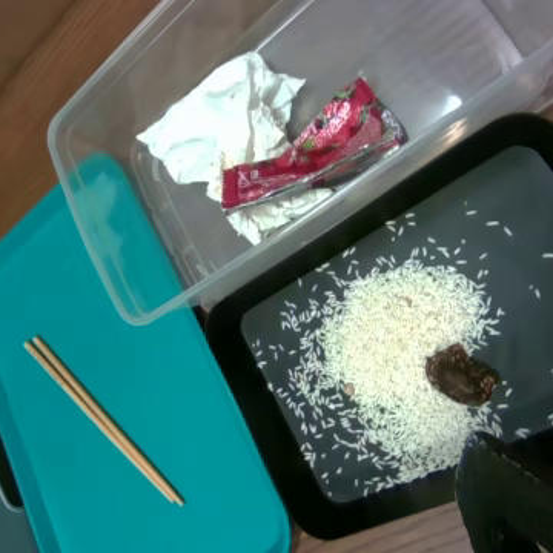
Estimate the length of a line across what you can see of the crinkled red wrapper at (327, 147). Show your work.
Real span ≈ 12.0 cm
Endpoints: (239, 208), (384, 109)
Span in pixels = √((384 − 239)² + (208 − 109)²) = 176 px
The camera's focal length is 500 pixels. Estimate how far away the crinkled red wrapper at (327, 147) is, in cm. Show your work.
Depth = focal length × real span ÷ span in pixels = 500 × 12.0 ÷ 176 = 34.1 cm
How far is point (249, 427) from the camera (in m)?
0.398
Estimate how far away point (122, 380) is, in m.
0.489
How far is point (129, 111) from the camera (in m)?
0.419
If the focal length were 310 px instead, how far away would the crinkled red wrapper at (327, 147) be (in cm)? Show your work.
Depth = focal length × real span ÷ span in pixels = 310 × 12.0 ÷ 176 = 21.1 cm
